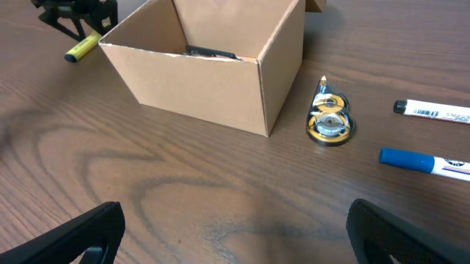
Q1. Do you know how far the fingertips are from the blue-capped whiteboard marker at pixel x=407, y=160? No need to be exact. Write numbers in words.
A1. Nineteen centimetres.

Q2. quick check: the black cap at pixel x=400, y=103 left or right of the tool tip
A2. Right.

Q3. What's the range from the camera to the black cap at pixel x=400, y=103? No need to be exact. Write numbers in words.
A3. Twenty-four centimetres.

